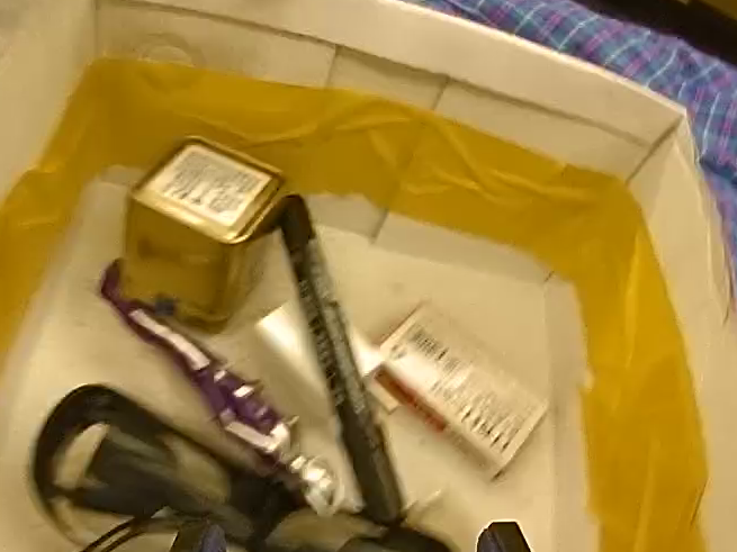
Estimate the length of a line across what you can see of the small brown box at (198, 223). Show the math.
Physical size ≈ 6.1 cm
Edge pixels: (167, 300), (228, 149)
Size in pixels = sqrt((228 - 167)^2 + (300 - 149)^2) = 163 px
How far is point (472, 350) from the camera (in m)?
0.278
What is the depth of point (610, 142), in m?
0.243
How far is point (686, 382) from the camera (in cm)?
21.5
